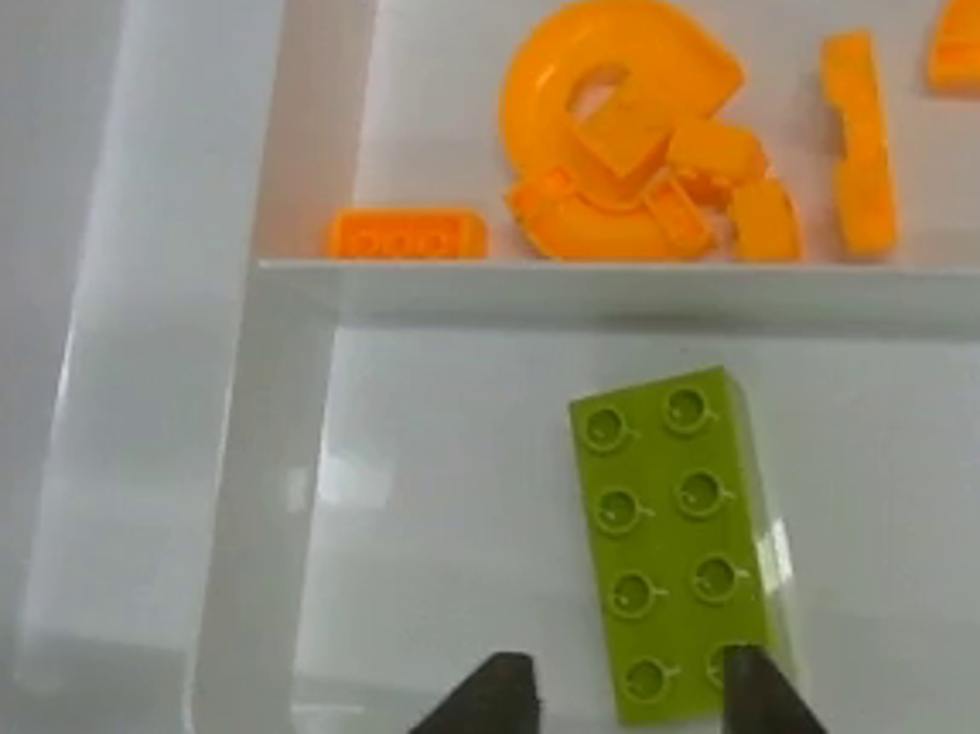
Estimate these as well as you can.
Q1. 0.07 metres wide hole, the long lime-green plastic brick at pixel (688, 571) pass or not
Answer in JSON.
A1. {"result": true}

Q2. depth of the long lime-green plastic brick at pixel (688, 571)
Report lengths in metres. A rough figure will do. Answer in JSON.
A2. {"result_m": 0.25}

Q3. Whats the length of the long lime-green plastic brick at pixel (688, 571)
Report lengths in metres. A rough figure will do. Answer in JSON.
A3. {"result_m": 0.06}

